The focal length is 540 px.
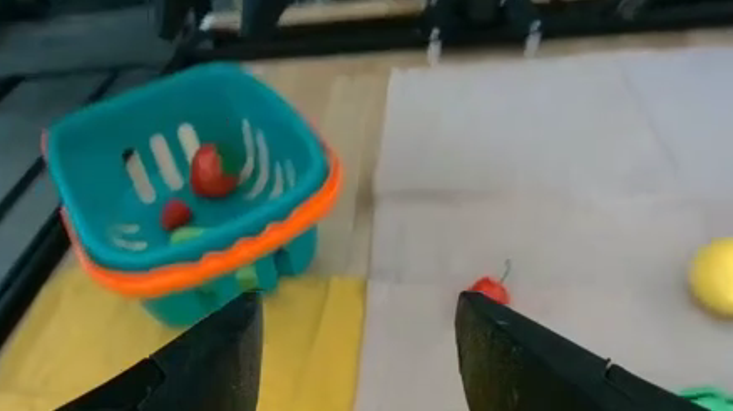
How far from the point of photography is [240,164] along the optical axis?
46.7 centimetres

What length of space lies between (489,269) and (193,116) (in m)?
0.277

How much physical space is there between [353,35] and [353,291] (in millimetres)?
395

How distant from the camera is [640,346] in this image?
317 mm

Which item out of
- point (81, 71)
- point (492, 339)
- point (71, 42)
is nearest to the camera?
point (492, 339)

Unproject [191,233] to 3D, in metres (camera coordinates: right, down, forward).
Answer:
(-0.138, 0.022, 0.416)

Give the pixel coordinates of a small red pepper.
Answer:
(491, 289)

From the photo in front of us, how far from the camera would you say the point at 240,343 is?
0.081 meters

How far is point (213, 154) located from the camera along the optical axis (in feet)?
1.461

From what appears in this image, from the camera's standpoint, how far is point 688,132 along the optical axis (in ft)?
1.540

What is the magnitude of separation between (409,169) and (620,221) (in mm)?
163

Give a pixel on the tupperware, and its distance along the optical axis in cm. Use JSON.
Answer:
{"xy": [193, 186], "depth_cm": 45.3}

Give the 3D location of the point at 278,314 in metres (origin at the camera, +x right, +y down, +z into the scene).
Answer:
(-0.059, 0.073, 0.355)

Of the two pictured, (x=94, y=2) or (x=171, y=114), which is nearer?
(x=171, y=114)

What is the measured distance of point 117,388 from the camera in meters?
0.063

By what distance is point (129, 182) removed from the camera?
18.07 inches

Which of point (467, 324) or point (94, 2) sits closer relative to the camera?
point (467, 324)

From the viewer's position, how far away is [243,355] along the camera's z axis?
0.084m

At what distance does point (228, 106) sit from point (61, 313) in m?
0.209
